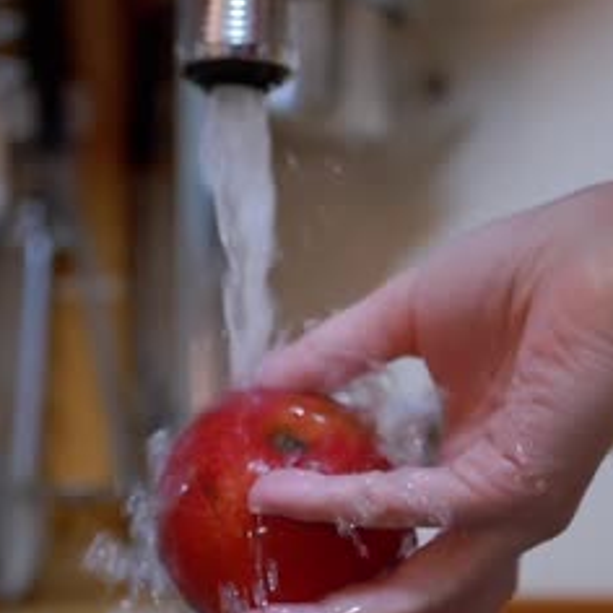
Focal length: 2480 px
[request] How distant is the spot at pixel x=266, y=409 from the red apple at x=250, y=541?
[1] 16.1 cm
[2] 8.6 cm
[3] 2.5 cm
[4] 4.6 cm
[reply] [4]
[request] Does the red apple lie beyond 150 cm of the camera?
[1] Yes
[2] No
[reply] [2]
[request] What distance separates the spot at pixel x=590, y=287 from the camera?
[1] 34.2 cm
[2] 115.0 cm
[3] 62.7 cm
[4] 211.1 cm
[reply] [3]
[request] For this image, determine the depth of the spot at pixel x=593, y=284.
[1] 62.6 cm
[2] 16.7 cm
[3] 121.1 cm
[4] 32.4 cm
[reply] [1]
